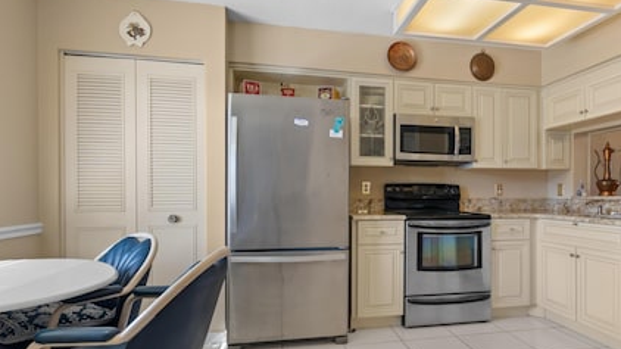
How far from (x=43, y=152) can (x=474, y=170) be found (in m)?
3.48

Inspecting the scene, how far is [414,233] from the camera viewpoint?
3.00 meters

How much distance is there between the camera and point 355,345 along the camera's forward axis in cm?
271

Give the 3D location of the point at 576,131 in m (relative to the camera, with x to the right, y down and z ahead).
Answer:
(2.54, -0.41, 3.39)

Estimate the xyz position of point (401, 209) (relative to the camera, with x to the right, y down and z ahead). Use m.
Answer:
(0.85, 0.33, 3.45)

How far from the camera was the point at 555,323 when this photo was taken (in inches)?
113

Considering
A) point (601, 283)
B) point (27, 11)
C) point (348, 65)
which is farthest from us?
point (348, 65)

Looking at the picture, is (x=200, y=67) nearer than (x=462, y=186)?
Yes

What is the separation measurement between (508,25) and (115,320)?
10.4 ft

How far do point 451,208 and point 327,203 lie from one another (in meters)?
1.43

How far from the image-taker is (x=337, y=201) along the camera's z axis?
280cm

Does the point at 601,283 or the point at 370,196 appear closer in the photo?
the point at 601,283

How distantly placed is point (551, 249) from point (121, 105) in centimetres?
349

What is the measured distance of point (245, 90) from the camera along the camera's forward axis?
3.27 m

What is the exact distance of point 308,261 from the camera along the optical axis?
2772mm

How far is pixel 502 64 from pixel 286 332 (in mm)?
3057

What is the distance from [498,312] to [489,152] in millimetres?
1443

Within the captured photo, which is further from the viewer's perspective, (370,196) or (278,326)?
(370,196)

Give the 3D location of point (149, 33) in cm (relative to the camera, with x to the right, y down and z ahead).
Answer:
(-111, -100, 303)

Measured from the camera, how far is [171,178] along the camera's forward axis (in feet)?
9.90

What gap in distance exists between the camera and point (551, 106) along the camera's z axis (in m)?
3.36

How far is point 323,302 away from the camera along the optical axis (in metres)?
2.77

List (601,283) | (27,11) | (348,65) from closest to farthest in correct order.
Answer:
(601,283) → (27,11) → (348,65)
